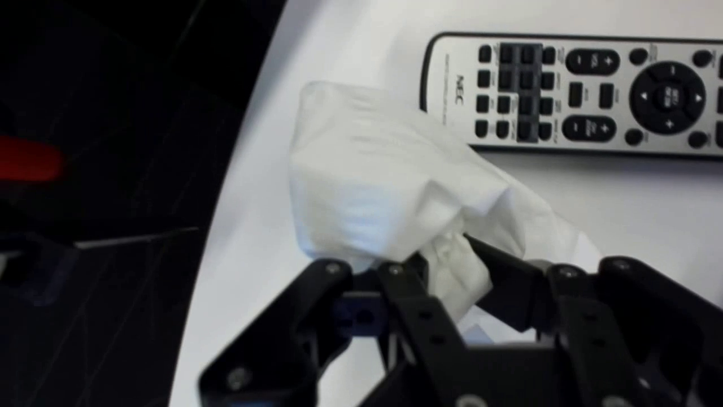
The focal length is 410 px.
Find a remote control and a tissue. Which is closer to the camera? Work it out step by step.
Remote control: at (565, 94), depth ≈ 18.4 cm
Tissue: at (395, 169), depth ≈ 14.3 cm
Depths: 14.3 < 18.4
Answer: tissue
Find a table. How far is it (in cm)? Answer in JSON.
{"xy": [254, 226], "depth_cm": 20.5}
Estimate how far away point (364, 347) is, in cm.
20.2
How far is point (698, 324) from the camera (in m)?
0.097
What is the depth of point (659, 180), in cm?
19.4
